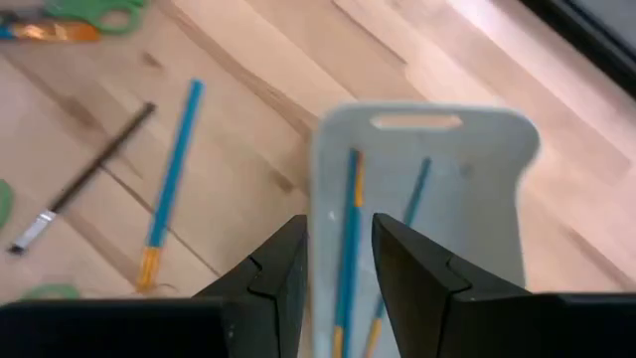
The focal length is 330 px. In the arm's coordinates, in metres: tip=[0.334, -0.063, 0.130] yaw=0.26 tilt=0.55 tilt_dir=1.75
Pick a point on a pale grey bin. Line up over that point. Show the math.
Pale grey bin: pixel (477, 229)
Where the gripper would land: (322, 238)
Error right in the image ≈ 0.120 m
Error up in the image ≈ 0.006 m
Image right, in the arm's axes = (cos(yaw), sin(yaw)) = (cos(0.26), sin(0.26)) = (0.966, 0.257)
Image up, in the arm's axes = (-sin(yaw), cos(yaw)) = (-0.257, 0.966)
Move = error right * image right + error up * image up = 0.120 * (0.966, 0.257) + 0.006 * (-0.257, 0.966) = (0.114, 0.037) m
New position = tip + move = (0.334, -0.063) + (0.114, 0.037) = (0.448, -0.026) m
Distance to move = sqrt(0.114^2 + 0.037^2) = 0.120 m
Lined up before the move (within 0.02 m)? 0.120 >= 0.02, so no
